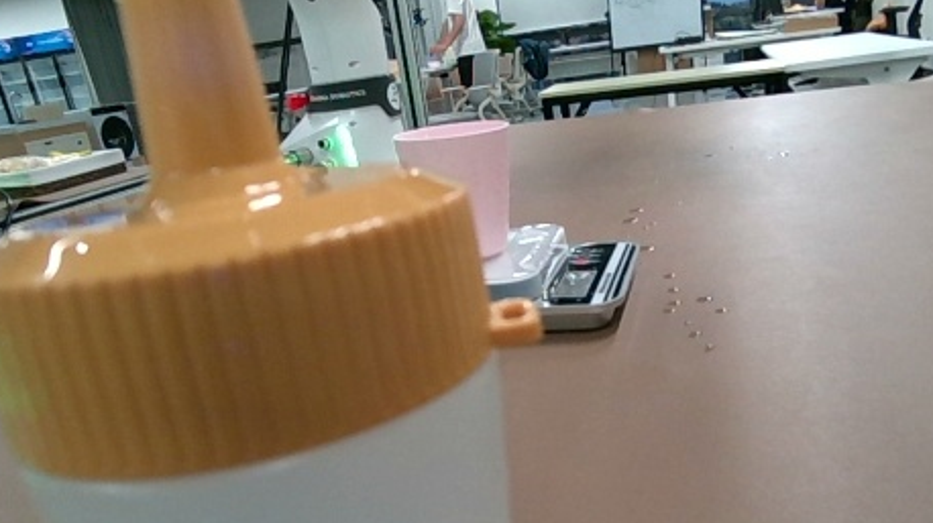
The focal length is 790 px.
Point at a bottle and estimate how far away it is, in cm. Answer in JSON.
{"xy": [245, 387], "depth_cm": 7.1}
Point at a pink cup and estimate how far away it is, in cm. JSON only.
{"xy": [467, 153], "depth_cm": 50.1}
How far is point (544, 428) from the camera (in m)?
0.374
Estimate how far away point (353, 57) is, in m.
1.050
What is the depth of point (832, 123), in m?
1.146
